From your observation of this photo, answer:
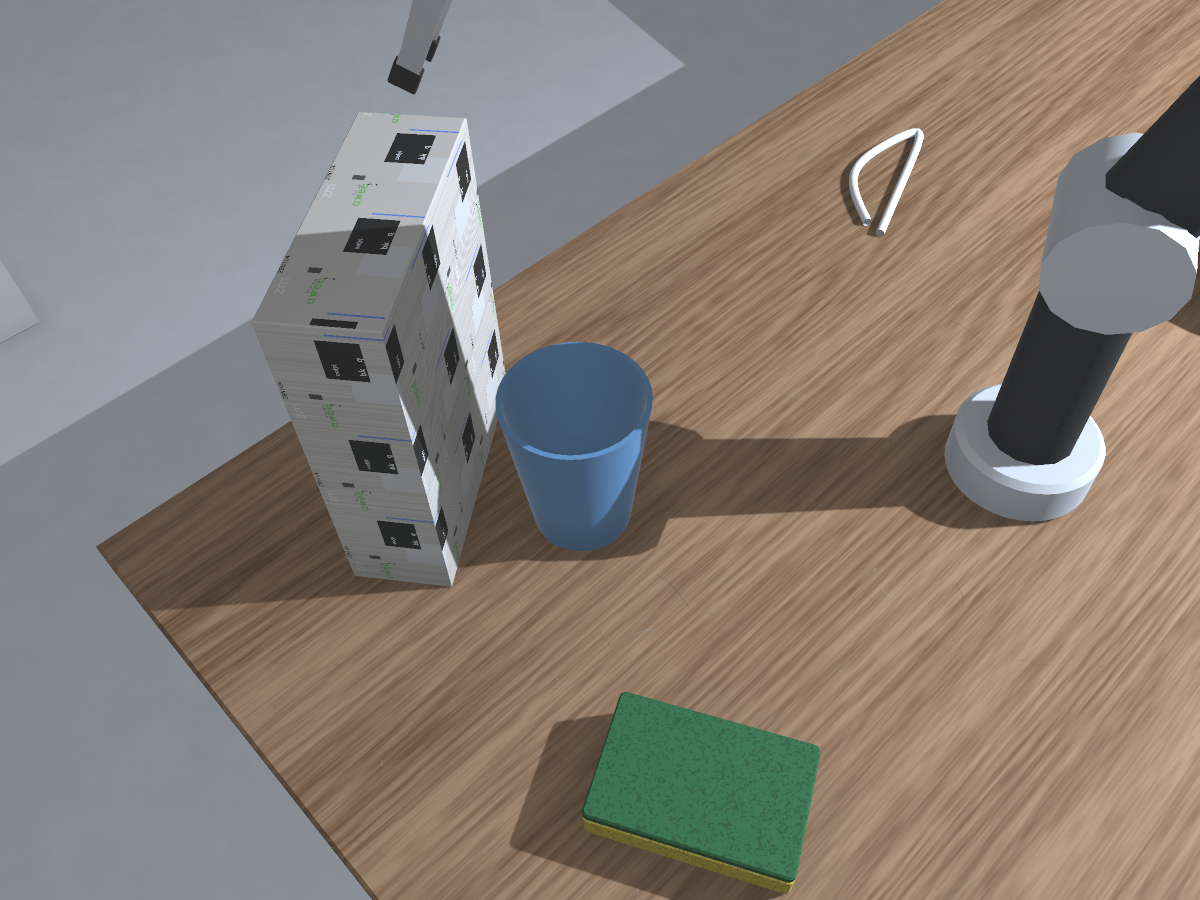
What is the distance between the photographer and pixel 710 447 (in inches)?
26.15

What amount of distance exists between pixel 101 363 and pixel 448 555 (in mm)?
1467

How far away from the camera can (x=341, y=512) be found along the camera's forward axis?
559 millimetres

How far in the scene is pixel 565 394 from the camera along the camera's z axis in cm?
60.4

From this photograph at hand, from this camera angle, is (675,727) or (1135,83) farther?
(1135,83)

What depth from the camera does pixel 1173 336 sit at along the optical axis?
2.336 feet

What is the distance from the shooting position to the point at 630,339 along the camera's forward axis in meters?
0.728

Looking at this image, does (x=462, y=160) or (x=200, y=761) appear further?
(x=200, y=761)

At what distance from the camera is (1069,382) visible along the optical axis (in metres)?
0.549

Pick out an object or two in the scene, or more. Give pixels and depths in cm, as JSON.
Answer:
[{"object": "sponge", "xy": [703, 791], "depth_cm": 50.0}]

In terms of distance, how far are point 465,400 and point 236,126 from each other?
1926 millimetres

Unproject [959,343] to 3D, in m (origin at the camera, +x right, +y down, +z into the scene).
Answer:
(0.248, -0.074, 0.715)

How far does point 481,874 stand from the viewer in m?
0.503

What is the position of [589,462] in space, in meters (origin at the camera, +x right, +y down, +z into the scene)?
(-0.005, 0.006, 0.533)

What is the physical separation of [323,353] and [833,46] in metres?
2.208

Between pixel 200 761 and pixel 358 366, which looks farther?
pixel 200 761

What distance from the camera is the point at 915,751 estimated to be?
0.534m

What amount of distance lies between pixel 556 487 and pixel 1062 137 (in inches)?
22.79
